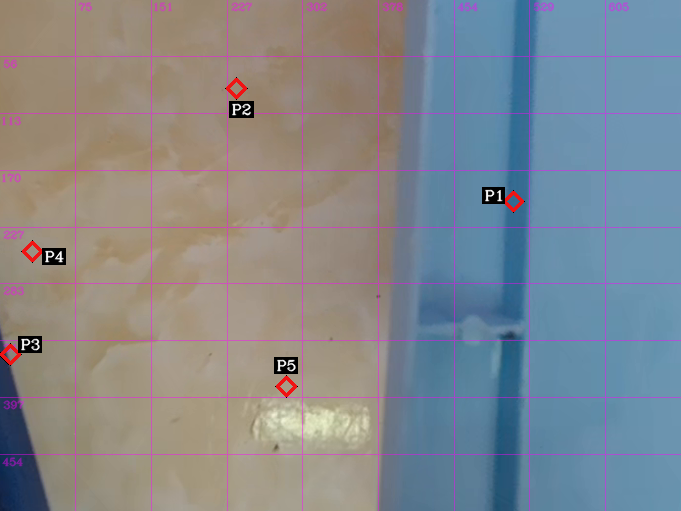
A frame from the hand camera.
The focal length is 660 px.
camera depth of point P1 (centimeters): 10.7
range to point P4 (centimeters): 24.2
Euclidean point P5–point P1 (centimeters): 13.7
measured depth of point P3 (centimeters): 24.4
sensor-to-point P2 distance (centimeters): 22.8
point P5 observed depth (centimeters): 22.6
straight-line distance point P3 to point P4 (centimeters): 3.5
